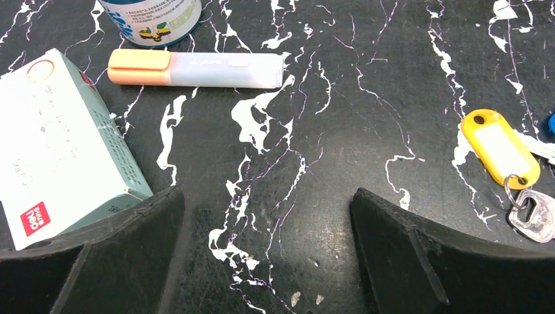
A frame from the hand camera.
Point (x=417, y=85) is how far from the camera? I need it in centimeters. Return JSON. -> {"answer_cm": 17.6}
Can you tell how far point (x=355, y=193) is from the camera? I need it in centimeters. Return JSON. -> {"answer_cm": 15.0}
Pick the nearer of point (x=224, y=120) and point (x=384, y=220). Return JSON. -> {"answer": "point (x=384, y=220)"}
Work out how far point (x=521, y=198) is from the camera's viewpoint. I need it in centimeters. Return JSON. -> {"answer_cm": 14.4}
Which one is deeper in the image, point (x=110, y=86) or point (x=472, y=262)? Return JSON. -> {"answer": "point (x=110, y=86)"}
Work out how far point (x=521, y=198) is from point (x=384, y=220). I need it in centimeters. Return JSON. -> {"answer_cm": 9.3}
